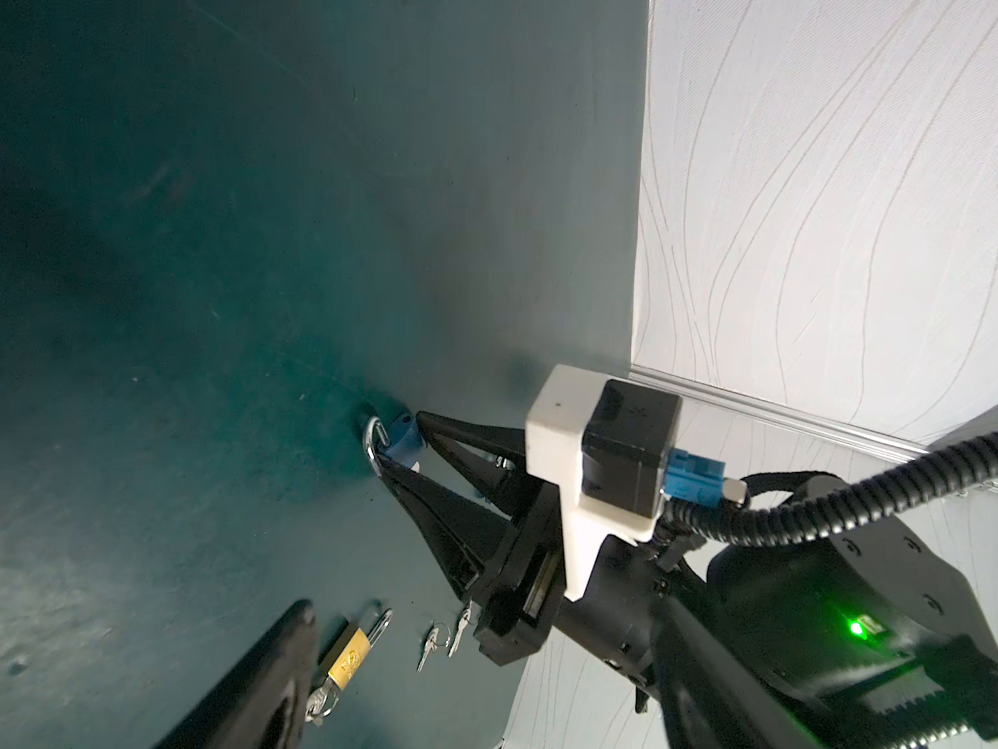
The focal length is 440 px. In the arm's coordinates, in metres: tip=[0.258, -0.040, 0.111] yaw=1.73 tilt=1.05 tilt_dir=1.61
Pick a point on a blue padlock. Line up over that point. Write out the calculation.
Blue padlock: at (405, 447)
Spot straight below the gripper: (184, 452)
Gap right in the image ≈ 0.088 m
Gap up in the image ≈ -0.060 m
Image right, in the arm's axes = (cos(yaw), sin(yaw)) = (cos(1.73), sin(1.73)) = (-0.159, 0.987)
Image up, in the arm's axes = (-sin(yaw), cos(yaw)) = (-0.987, -0.159)
Move = gap right × image right + gap up × image up = 0.088 × (-0.159, 0.987) + (-0.060) × (-0.987, -0.159) = (0.045, 0.096) m
Goal = tip + move = (0.258, -0.040) + (0.045, 0.096) = (0.303, 0.056) m
Distance to move = √(0.045² + 0.096²) = 0.106 m
Already lined up (within 0.02 m)? 0.106 ≥ 0.02, so no
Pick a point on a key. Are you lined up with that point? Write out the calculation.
Key: at (461, 627)
Spot straight below the gripper: (184, 452)
Gap right in the image ≈ 0.144 m
Gap up in the image ≈ -0.314 m
Image right, in the arm's axes = (cos(yaw), sin(yaw)) = (cos(1.73), sin(1.73)) = (-0.159, 0.987)
Image up, in the arm's axes = (-sin(yaw), cos(yaw)) = (-0.987, -0.159)
Move = gap right × image right + gap up × image up = 0.144 × (-0.159, 0.987) + (-0.314) × (-0.987, -0.159) = (0.287, 0.192) m
Goal = tip + move = (0.258, -0.040) + (0.287, 0.192) = (0.545, 0.152) m
Distance to move = √(0.287² + 0.192²) = 0.345 m
Lined up (within 0.02 m)? 0.345 ≥ 0.02, so no
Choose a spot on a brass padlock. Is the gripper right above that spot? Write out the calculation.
Brass padlock: at (339, 665)
Spot straight below the gripper: (184, 452)
Gap right in the image ≈ 0.021 m
Gap up in the image ≈ -0.151 m
Image right, in the arm's axes = (cos(yaw), sin(yaw)) = (cos(1.73), sin(1.73)) = (-0.159, 0.987)
Image up, in the arm's axes = (-sin(yaw), cos(yaw)) = (-0.987, -0.159)
Move = gap right × image right + gap up × image up = 0.021 × (-0.159, 0.987) + (-0.151) × (-0.987, -0.159) = (0.146, 0.045) m
Goal = tip + move = (0.258, -0.040) + (0.146, 0.045) = (0.404, 0.005) m
Distance to move = √(0.146² + 0.045²) = 0.153 m
Lined up (within 0.02 m)? 0.153 ≥ 0.02, so no
